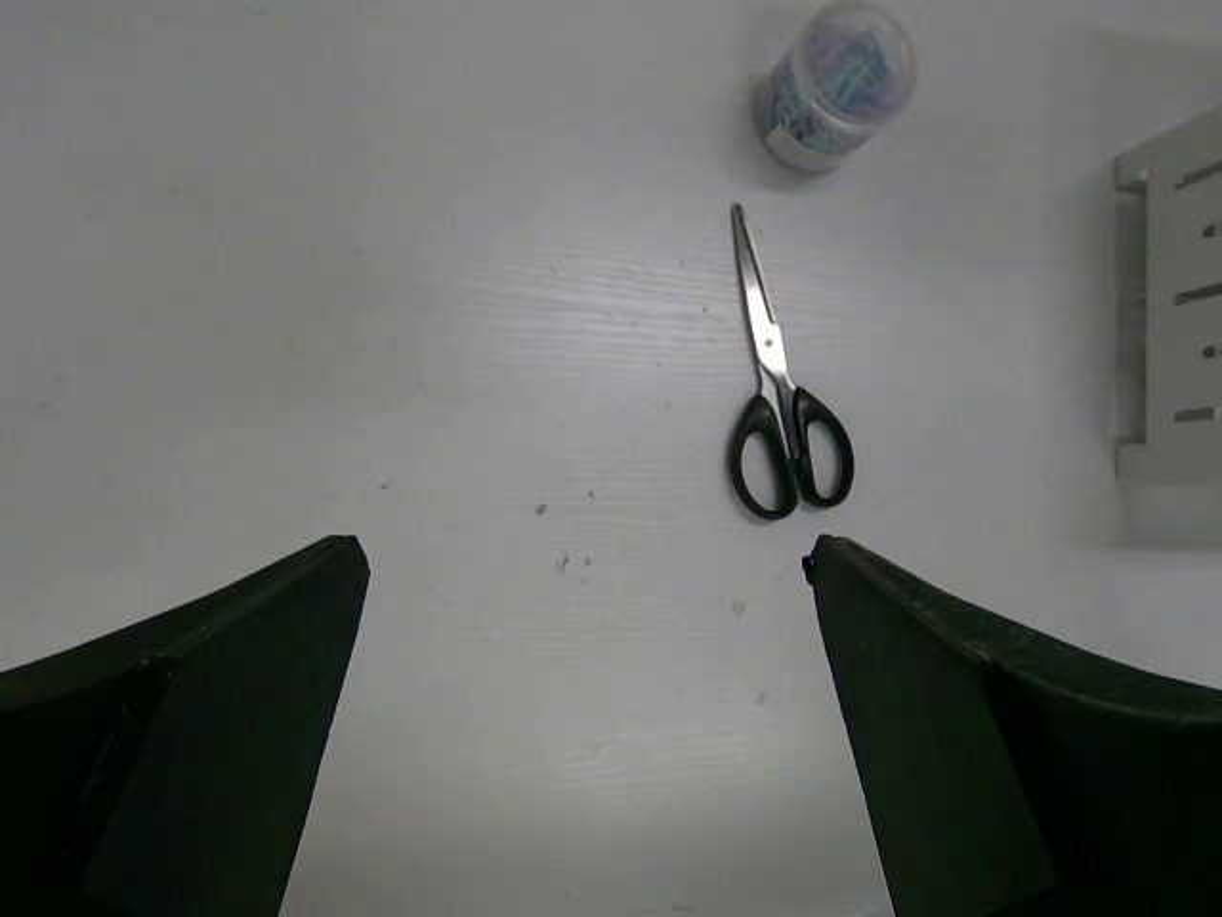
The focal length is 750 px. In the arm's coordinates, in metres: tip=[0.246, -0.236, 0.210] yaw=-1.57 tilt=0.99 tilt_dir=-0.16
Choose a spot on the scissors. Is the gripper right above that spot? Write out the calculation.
Scissors: pixel (783, 409)
Spot straight below the gripper: (500, 537)
Error right in the image ≈ 0.138 m
Error up in the image ≈ 0.062 m
Image right, in the arm's axes = (cos(yaw), sin(yaw)) = (cos(-1.57), sin(-1.57)) = (0.001, -1.000)
Image up, in the arm's axes = (-sin(yaw), cos(yaw)) = (1.000, 0.001)
Move = error right × image right + error up × image up = 0.138 × (0.001, -1.000) + 0.062 × (1.000, 0.001) = (0.062, -0.138) m
Goal = tip + move = (0.246, -0.236) + (0.062, -0.138) = (0.308, -0.374) m
Distance to move = √(0.062² + (-0.138)²) = 0.151 m
Lined up (within 0.02 m)? 0.151 ≥ 0.02, so no
